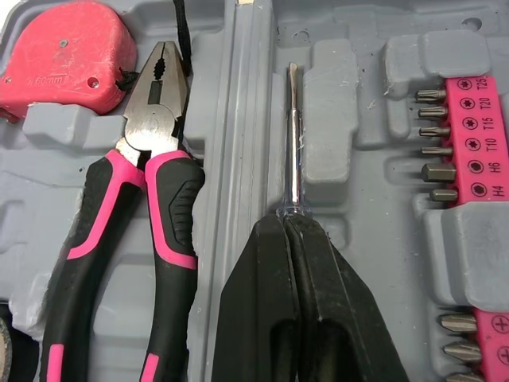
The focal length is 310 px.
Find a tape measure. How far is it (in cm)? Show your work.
Pixel: (67, 51)
Edges: (7, 64), (136, 53)
Size in the image = sqrt((136 - 7)^2 + (64 - 53)^2) = 129 px
Actual size ≈ 5.9 cm
Depth = focal length * actual size / size in the image = 310 * 5.9 / 129 = 14.2 cm
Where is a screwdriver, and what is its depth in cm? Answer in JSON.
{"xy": [293, 136], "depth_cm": 11.6}
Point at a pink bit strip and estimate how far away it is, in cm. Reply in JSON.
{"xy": [477, 142], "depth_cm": 10.2}
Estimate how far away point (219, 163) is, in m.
0.114
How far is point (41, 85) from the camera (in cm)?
13.8
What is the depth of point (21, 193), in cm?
13.9
